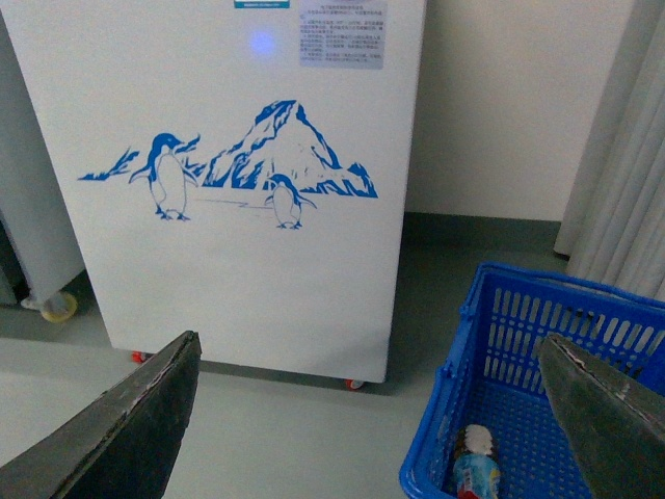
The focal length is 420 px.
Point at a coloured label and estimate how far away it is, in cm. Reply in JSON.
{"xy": [343, 31], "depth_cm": 45.4}
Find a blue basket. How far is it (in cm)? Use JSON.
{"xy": [488, 384], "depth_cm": 72.0}
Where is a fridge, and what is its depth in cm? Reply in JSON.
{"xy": [227, 137], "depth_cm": 53.2}
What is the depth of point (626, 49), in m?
0.76
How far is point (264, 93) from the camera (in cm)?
49.8
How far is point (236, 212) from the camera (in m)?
0.58
